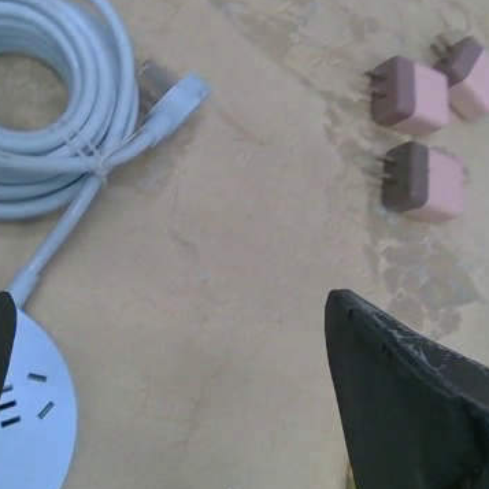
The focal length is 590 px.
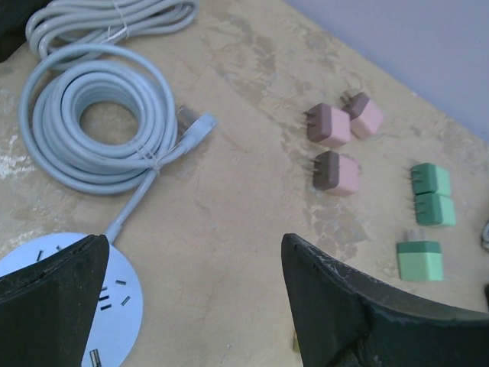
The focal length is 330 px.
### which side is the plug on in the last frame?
Right.

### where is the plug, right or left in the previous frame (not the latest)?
Right.

